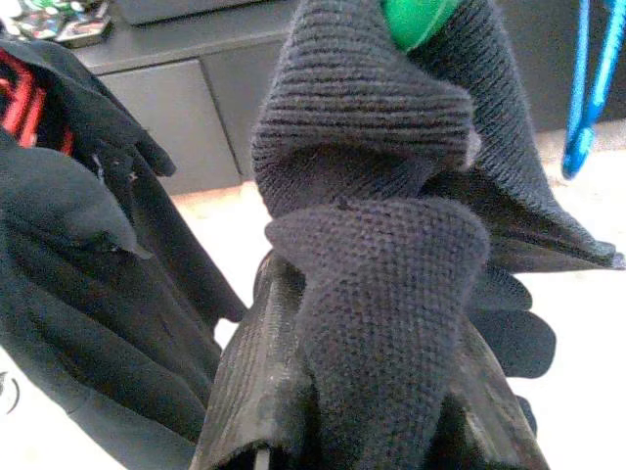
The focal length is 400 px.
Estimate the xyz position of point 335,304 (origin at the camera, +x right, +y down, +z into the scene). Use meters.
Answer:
(0.003, 0.010, 0.054)

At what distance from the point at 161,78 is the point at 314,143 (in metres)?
0.823

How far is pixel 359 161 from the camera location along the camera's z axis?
0.062 metres

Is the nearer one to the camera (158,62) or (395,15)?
(395,15)

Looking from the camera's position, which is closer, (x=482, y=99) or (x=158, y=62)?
(x=482, y=99)

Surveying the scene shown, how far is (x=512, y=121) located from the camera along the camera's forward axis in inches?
2.63

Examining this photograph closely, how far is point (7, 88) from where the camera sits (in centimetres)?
28.3

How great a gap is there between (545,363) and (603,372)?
0.860 metres

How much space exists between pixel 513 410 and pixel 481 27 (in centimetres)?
6.0

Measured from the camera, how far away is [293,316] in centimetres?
6.5

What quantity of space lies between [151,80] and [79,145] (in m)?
0.484

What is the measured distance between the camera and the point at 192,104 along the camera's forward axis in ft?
2.653

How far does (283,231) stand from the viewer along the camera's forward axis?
6.7 centimetres

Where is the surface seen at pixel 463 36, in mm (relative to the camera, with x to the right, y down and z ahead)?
(23, -31, 62)

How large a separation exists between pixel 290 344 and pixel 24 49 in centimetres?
36.7

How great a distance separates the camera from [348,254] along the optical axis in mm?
56

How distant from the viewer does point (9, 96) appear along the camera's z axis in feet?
0.944

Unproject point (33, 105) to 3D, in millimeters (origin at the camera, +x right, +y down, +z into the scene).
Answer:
(-215, -98, 298)

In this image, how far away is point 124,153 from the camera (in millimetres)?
401

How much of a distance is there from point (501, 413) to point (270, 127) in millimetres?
57
